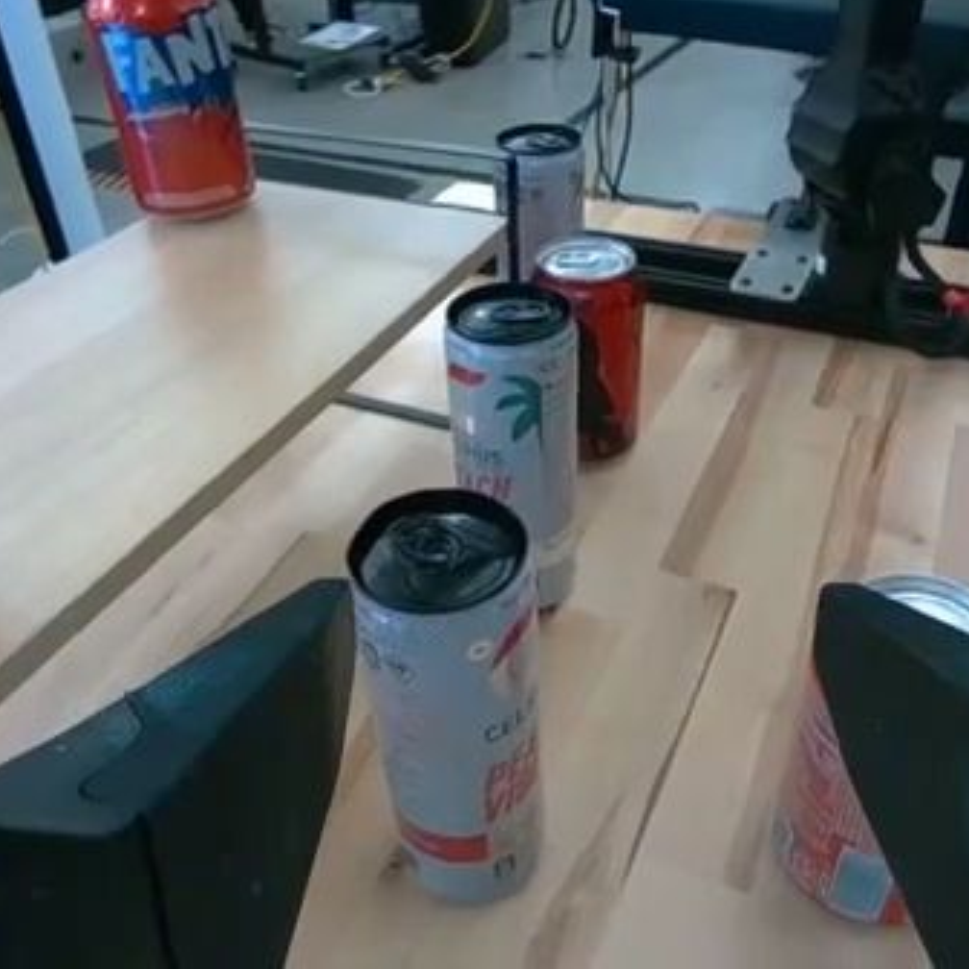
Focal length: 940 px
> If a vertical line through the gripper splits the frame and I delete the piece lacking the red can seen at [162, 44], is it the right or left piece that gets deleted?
right
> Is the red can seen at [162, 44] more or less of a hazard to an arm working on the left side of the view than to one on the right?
more
